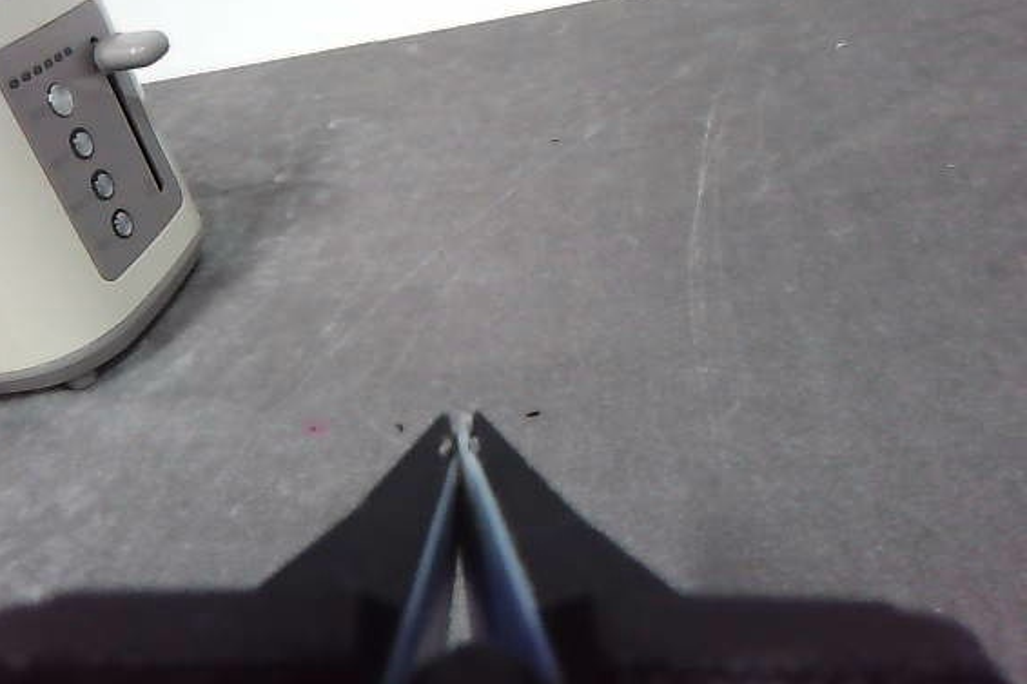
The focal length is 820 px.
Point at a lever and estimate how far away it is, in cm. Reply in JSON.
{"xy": [131, 48], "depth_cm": 36.3}
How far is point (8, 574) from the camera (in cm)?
29.4
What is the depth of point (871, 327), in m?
0.30
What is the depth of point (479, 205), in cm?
45.0
